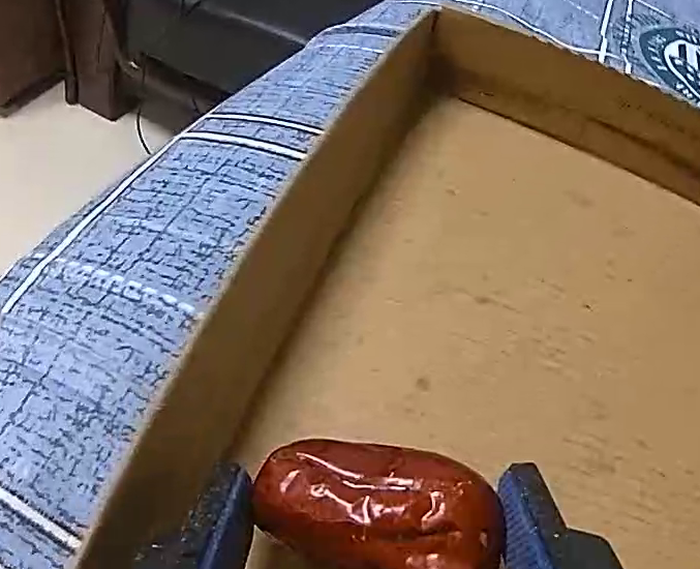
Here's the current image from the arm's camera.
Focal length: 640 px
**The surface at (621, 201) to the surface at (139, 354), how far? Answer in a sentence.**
A straight line from the surface at (621, 201) to the surface at (139, 354) would be 18.1 cm long.

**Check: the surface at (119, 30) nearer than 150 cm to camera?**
yes

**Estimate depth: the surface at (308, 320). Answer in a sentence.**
The camera is separated from the surface at (308, 320) by 17.2 cm.

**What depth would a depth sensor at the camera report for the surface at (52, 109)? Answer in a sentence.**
The surface at (52, 109) appears at a camera distance of 138.1 cm.

